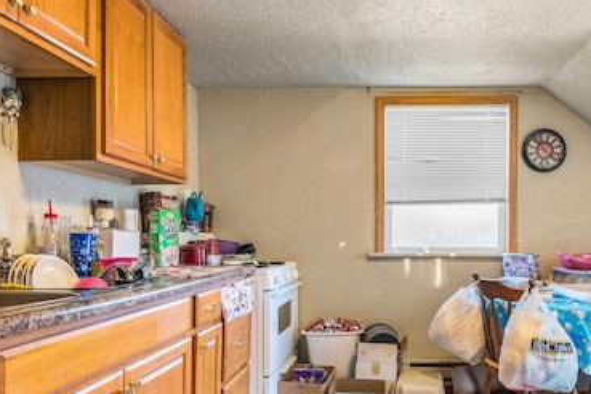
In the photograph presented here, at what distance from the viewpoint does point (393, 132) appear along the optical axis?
336 centimetres

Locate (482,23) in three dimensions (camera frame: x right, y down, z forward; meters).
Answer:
(1.01, -0.92, 2.26)

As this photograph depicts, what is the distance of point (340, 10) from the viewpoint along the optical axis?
7.45 feet

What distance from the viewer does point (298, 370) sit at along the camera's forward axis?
9.22ft

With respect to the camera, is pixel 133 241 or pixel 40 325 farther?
pixel 133 241

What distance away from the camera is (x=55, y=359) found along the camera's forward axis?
1163 mm

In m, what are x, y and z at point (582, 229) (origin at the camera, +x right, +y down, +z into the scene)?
(2.19, 0.24, 2.99)

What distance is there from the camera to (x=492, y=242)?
10.4 feet

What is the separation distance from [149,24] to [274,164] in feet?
4.55

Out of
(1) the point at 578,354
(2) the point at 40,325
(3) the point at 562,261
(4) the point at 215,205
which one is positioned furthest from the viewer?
(4) the point at 215,205

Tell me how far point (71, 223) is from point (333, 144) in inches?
72.1

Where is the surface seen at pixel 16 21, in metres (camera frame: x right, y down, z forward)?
(-0.84, -0.53, 1.60)

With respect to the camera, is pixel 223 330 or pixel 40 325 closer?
pixel 40 325

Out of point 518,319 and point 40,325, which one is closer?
point 40,325

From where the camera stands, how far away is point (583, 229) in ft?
9.81

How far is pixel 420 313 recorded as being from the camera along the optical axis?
3172 millimetres

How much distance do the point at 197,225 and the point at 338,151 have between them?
1171 mm

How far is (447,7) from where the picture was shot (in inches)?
84.2

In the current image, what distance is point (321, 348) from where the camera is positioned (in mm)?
3002

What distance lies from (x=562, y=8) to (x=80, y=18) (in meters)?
2.12

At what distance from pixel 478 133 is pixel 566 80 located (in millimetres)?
695

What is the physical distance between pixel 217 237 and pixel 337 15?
6.36 feet

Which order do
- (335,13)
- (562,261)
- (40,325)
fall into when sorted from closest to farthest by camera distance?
1. (40,325)
2. (335,13)
3. (562,261)
